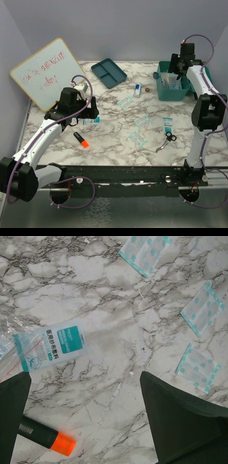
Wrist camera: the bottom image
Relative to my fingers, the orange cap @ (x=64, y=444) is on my left.
